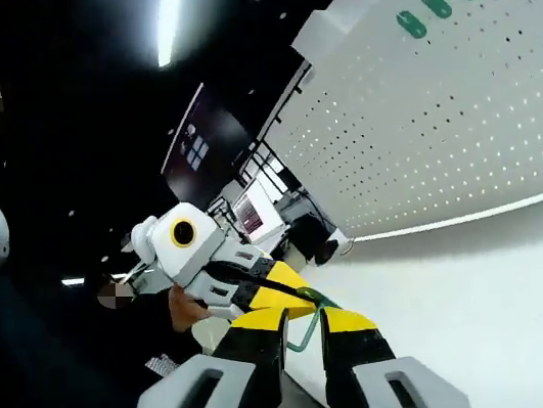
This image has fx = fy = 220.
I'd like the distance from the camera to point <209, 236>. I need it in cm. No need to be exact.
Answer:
about 22 cm
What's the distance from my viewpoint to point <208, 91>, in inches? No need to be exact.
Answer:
about 28 in
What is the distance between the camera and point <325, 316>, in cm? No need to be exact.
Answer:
about 9 cm
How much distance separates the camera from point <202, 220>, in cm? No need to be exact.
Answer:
about 21 cm
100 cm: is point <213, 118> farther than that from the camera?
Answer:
no
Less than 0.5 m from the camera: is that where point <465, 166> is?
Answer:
yes
